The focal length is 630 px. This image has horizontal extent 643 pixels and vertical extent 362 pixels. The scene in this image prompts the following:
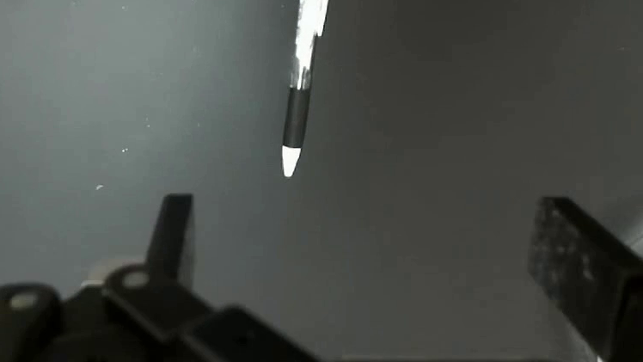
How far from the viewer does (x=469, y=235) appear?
0.411m

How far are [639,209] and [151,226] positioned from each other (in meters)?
0.301

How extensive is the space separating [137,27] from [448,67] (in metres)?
0.176

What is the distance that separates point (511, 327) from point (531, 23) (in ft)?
0.663

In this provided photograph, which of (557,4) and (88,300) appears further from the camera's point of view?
(557,4)

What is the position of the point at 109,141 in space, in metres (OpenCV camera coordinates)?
(-0.125, -0.023, 0.362)

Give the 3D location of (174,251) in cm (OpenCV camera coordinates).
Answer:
(-3.0, 1.4, 12.6)

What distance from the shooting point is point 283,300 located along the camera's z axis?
0.418m

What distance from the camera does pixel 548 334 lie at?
1.470 ft

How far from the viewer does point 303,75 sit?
1.169 ft

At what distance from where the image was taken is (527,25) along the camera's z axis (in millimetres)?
360

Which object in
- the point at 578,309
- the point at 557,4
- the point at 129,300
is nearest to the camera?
the point at 129,300

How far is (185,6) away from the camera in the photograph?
334 mm

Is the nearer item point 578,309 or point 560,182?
point 578,309

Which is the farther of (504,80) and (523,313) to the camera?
(523,313)

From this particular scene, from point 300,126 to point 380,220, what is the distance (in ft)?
0.265

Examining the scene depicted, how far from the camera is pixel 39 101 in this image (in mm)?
347

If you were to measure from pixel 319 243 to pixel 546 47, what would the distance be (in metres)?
0.175

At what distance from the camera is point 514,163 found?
39.4 centimetres

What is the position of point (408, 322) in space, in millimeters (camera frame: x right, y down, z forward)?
(56, 93, 434)

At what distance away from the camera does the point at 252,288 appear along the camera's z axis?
1.353 feet

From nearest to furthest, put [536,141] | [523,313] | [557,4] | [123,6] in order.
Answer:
[123,6] → [557,4] → [536,141] → [523,313]

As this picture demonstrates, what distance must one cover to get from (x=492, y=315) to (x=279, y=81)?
21.4 cm
